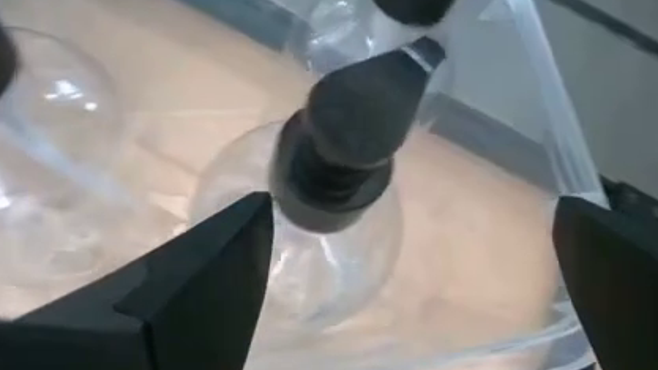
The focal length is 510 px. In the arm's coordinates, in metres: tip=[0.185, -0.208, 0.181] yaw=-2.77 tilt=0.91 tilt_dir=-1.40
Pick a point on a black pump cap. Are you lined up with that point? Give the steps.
Black pump cap: at (343, 135)
Where the gripper would land if lowered vertically: (296, 348)
Error right in the image: about -0.016 m (as if seen from straight overhead; perspective puts the point's pixel right of the landing spot)
Error up in the image: about 0.021 m
Image right, in the arm's axes = (cos(yaw), sin(yaw)) = (cos(-2.77), sin(-2.77)) = (-0.932, -0.363)
Image up, in the arm's axes = (-sin(yaw), cos(yaw)) = (0.363, -0.932)
Move = error right * image right + error up * image up = -0.016 * (-0.932, -0.363) + 0.021 * (0.363, -0.932) = (0.023, -0.014) m
Target = tip + move = (0.185, -0.208) + (0.023, -0.014) = (0.208, -0.222) m
Distance to move = sqrt(0.023^2 + (-0.014)^2) = 0.027 m
Lined up (within 0.02 m)? 0.027 >= 0.02, so no
